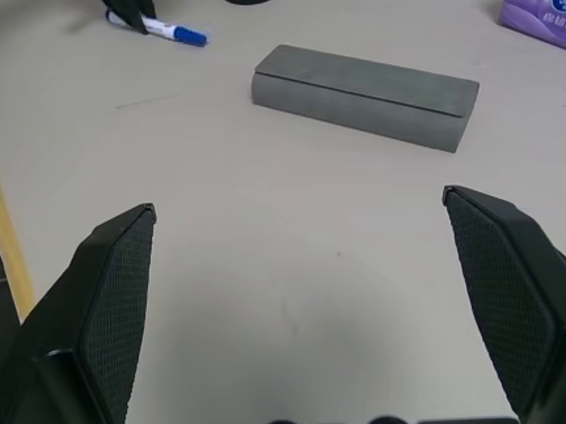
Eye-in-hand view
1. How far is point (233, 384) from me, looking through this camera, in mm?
about 237 millimetres
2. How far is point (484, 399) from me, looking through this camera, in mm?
about 228 millimetres
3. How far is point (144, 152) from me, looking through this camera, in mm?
about 361 millimetres
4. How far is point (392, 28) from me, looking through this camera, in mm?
about 481 millimetres
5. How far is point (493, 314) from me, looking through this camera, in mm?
about 104 millimetres
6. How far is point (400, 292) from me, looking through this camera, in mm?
about 269 millimetres
